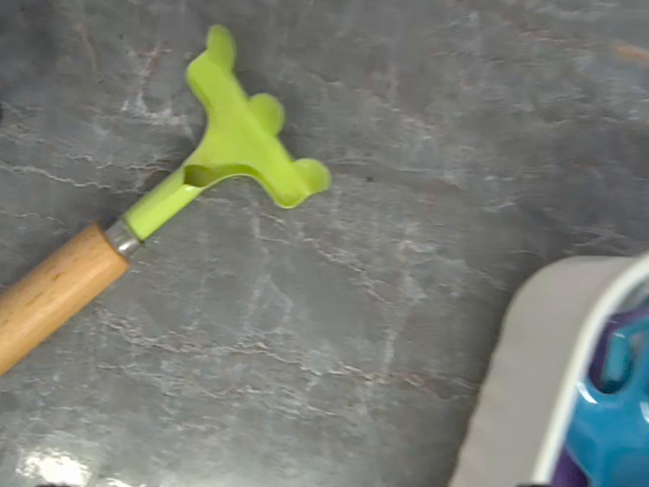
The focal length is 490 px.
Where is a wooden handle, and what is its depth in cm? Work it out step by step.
Location: (70, 278)
Edge pixels: (6, 291), (45, 338)
Span in pixels = sqrt((45 - 6)^2 + (338 - 291)^2) = 61 px
Actual span ≈ 2.2 cm
Distance = focal length * actual span / span in pixels = 490 * 2.2 / 61 = 17.7 cm
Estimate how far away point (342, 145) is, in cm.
22.5
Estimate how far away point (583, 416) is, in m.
0.221
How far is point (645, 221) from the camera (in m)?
0.251
